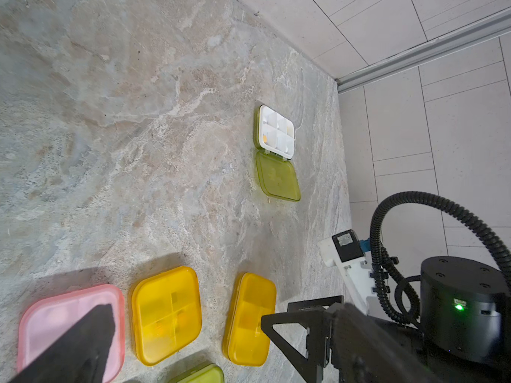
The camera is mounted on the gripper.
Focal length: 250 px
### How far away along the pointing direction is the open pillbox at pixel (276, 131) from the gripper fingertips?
Roughly 32.9 centimeters ahead of the tips.

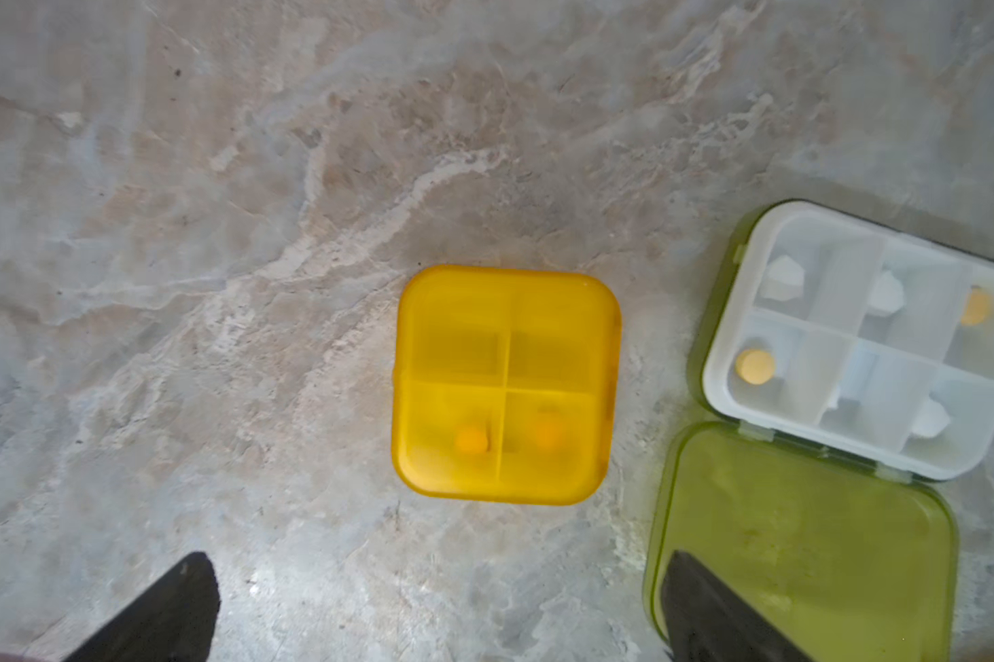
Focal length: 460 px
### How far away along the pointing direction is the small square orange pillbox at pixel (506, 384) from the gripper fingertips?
Roughly 6.3 centimeters ahead of the tips.

